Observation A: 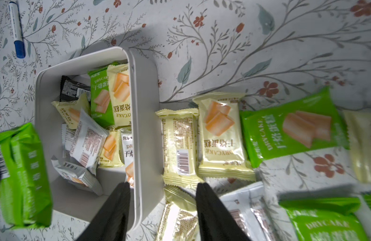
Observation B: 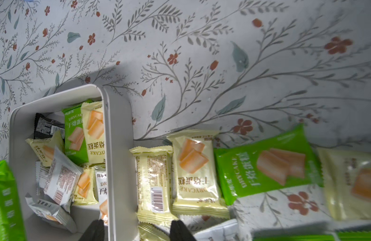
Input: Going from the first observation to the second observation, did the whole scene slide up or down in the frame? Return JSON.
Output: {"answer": "down"}
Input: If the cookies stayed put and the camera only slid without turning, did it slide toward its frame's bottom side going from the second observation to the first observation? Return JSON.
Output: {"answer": "yes"}
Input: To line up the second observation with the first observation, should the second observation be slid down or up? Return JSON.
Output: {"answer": "up"}
